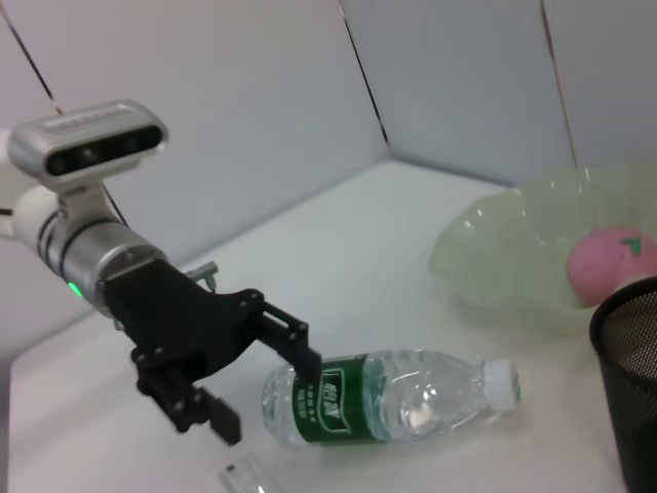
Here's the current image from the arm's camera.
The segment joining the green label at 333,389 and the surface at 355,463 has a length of 56 mm.
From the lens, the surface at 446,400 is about 408 mm away.
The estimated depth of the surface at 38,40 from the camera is 739 mm.
